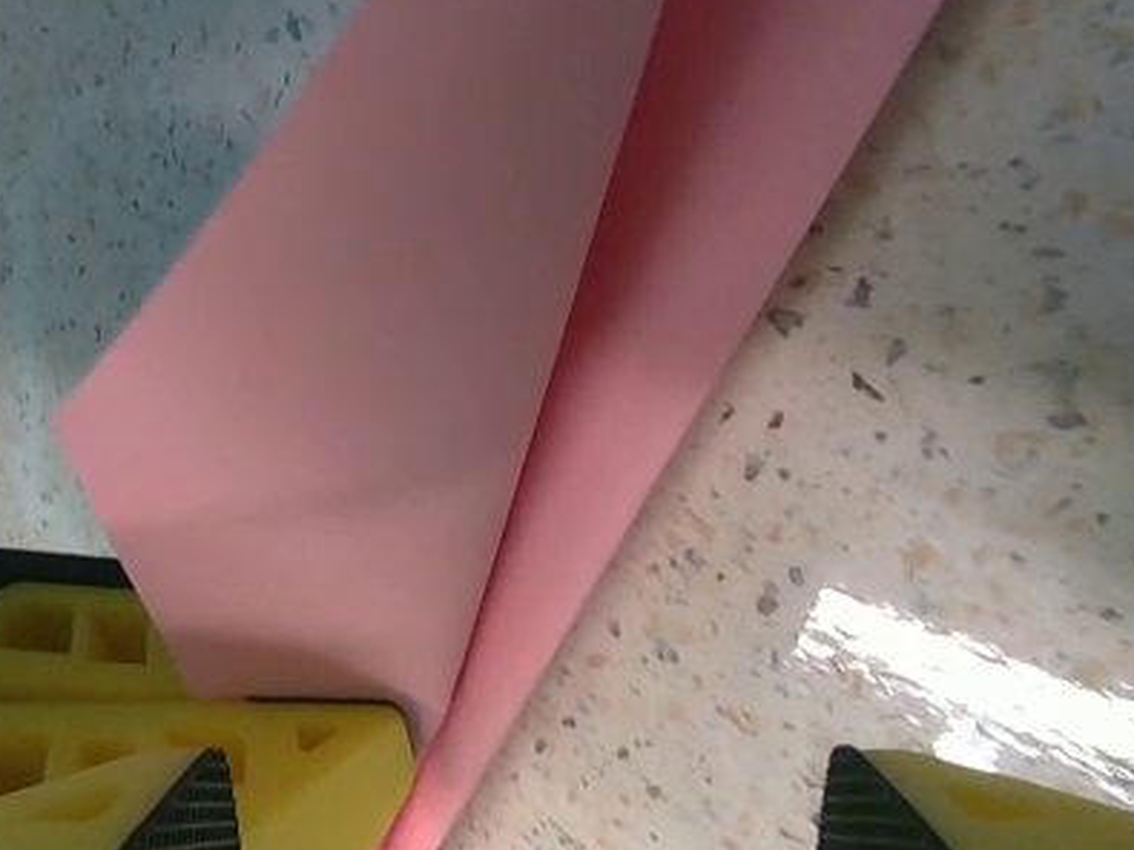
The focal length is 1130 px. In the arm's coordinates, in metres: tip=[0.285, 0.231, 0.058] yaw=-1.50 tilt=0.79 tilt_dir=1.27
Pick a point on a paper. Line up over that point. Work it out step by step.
Paper: pixel (366, 483)
Going straight down, the gripper lands at: (835, 617)
Offset right in the image ≈ -0.037 m
Offset up in the image ≈ 0.018 m
Image right, in the arm's axes = (cos(yaw), sin(yaw)) = (cos(-1.50), sin(-1.50)) = (0.071, -0.997)
Image up, in the arm's axes = (-sin(yaw), cos(yaw)) = (0.997, 0.071)
Move = offset right * image right + offset up * image up = -0.037 * (0.071, -0.997) + 0.018 * (0.997, 0.071) = (0.015, 0.038) m
Target = tip + move = (0.285, 0.231) + (0.015, 0.038) = (0.300, 0.269) m
Distance to move = sqrt(0.015^2 + 0.038^2) = 0.041 m
Already lined up (within 0.02 m)? 0.041 >= 0.02, so no
